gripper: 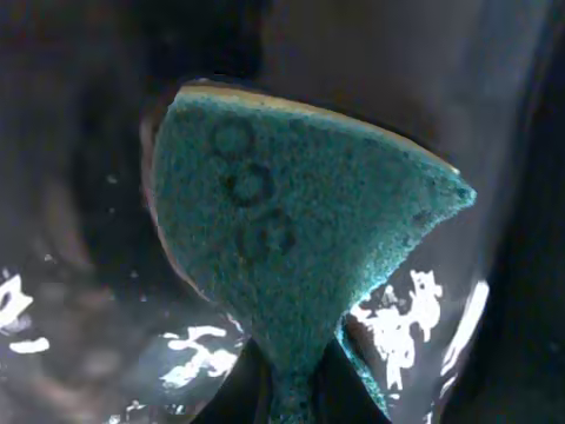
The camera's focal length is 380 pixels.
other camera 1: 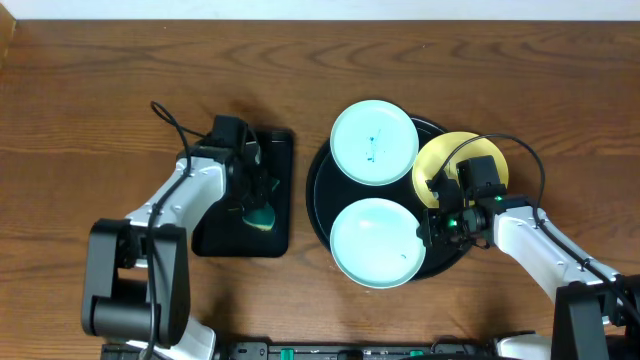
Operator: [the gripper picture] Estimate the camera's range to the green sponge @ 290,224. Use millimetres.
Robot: 69 mm
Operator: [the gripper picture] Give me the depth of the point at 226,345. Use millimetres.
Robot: 103 mm
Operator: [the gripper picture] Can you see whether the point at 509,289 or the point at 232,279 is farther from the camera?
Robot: the point at 509,289
